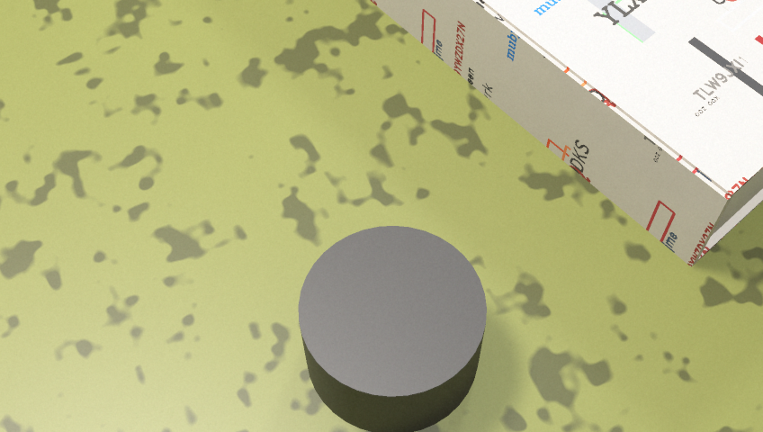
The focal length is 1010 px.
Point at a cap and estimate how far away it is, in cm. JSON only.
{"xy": [392, 328], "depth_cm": 20.3}
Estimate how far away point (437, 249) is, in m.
0.21
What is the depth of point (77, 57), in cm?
27.0
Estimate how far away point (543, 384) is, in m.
0.22
